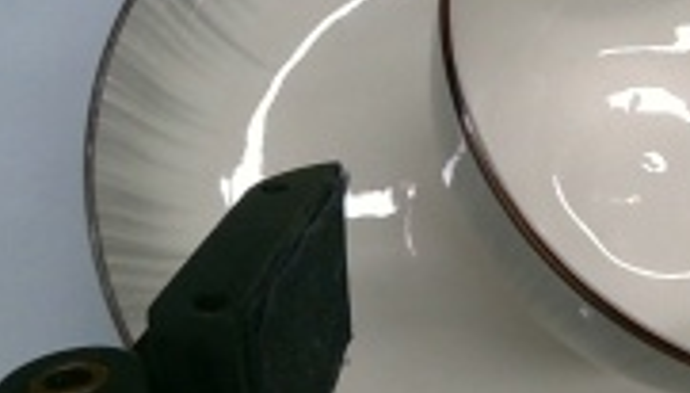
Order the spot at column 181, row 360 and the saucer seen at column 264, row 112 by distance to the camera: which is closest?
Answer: The spot at column 181, row 360.
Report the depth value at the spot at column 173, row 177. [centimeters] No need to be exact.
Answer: Around 18 cm.
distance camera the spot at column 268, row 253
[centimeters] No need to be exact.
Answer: Around 8 cm.
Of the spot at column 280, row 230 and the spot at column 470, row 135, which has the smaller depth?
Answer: The spot at column 280, row 230.
